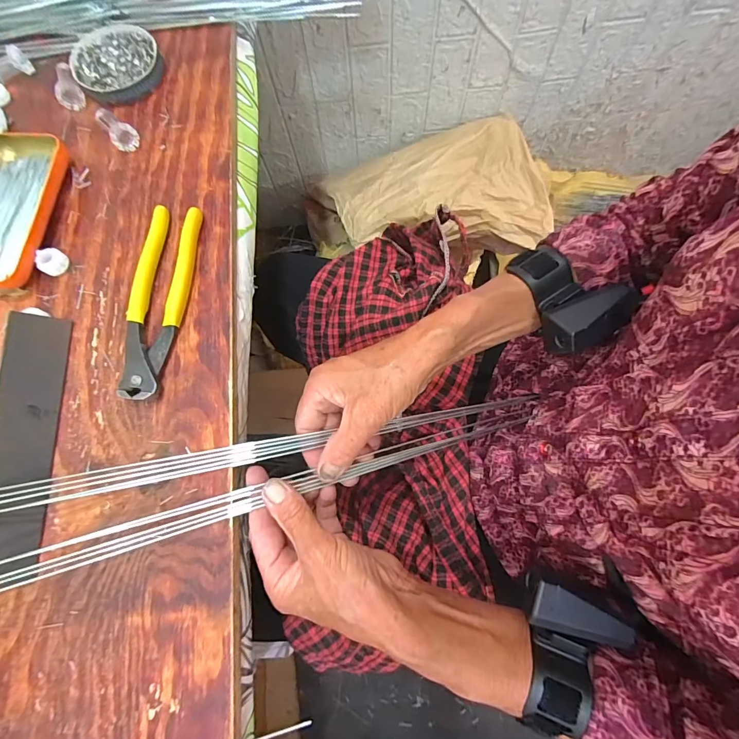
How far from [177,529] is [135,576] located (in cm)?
4.6

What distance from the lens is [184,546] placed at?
0.274 m

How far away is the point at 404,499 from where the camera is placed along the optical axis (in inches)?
17.26

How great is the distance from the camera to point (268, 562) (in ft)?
0.889

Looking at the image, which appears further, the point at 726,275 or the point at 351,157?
the point at 351,157

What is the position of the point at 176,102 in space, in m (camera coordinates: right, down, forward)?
(-0.187, -0.258, 0.373)

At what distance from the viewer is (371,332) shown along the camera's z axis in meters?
0.448

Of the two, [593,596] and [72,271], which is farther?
[72,271]

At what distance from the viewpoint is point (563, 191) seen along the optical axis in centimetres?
107.4

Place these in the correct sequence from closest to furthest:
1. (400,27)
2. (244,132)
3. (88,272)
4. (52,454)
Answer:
(52,454) < (88,272) < (244,132) < (400,27)

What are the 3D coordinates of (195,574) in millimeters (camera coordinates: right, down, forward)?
(-121, 143, 270)

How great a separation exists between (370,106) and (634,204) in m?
0.721

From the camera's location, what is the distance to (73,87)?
36.0 centimetres

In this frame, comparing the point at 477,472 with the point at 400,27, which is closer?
the point at 477,472

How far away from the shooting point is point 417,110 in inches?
33.28

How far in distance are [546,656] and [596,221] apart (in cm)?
30.9

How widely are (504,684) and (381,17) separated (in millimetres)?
906

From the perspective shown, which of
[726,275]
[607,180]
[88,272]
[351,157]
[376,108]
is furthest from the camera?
[607,180]

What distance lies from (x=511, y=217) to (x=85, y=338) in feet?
2.371

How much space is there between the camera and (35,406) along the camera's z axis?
291mm

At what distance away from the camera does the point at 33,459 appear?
284 millimetres

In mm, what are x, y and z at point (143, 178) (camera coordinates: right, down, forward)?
(-205, -173, 350)

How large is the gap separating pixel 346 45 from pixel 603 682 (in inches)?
36.47
